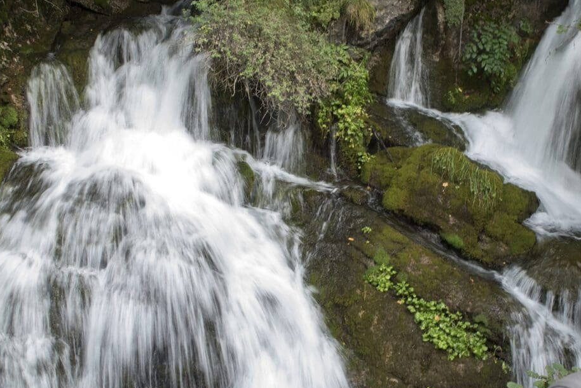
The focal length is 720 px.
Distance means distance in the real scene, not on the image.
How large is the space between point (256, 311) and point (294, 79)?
2.87m

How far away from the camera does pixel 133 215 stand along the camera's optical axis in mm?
7342

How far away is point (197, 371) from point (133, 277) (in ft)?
3.65

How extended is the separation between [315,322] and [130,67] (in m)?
4.25

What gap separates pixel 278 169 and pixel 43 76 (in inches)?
119

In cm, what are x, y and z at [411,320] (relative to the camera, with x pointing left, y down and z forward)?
(-111, 115, 652)

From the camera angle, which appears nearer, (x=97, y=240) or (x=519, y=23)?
(x=97, y=240)

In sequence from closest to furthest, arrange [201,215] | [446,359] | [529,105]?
[446,359] → [201,215] → [529,105]

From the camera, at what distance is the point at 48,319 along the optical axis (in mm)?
6405

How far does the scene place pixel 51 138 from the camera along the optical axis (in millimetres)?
8588

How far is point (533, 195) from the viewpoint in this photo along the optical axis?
781cm

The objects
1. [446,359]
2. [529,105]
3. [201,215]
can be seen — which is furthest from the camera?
[529,105]

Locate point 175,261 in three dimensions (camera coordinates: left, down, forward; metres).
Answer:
(1.08, 0.64, 6.92)

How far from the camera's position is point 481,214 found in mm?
7329

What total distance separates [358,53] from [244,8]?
1.60m

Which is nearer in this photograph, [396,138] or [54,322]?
[54,322]

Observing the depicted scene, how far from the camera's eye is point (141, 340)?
631cm

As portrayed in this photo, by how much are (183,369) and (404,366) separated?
6.28ft

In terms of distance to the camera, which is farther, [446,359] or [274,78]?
[274,78]

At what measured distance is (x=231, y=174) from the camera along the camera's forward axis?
810 cm

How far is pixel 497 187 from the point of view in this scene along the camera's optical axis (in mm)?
7478

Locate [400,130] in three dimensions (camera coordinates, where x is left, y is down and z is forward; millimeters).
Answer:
(-1331, -772, 8622)

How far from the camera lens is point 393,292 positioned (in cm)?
672
